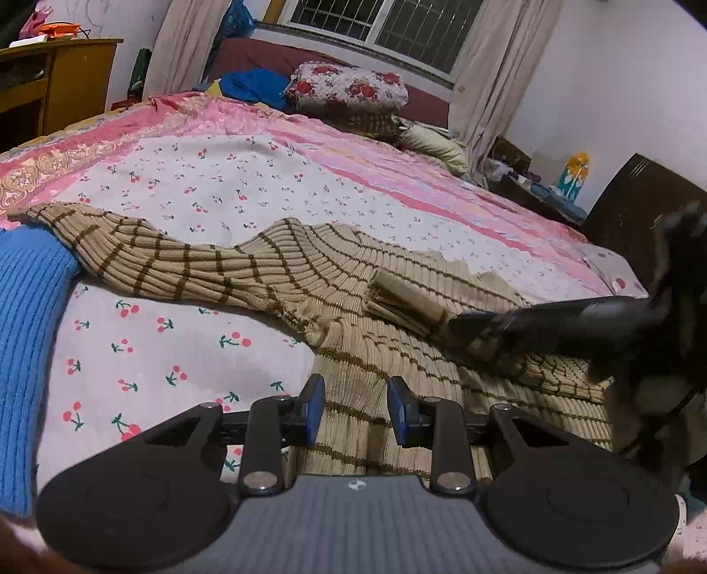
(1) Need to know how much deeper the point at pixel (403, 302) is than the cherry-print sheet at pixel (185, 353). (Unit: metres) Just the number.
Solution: 0.066
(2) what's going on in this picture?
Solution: a black gripper with blue-tipped fingers is in front of a striped ribbed knit top lying on a bed, with another dark gripper reaching in from the right.
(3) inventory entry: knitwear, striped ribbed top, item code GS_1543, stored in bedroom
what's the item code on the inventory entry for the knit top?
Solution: GS_1543
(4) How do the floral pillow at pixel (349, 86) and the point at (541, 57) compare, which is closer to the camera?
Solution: floral pillow at pixel (349, 86)
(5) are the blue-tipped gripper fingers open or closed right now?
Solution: open, with nothing between the tips
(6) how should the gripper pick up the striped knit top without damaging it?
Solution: pinch a fold of the fabric gently and lift slowly so the knit doesn't stretch or snag.
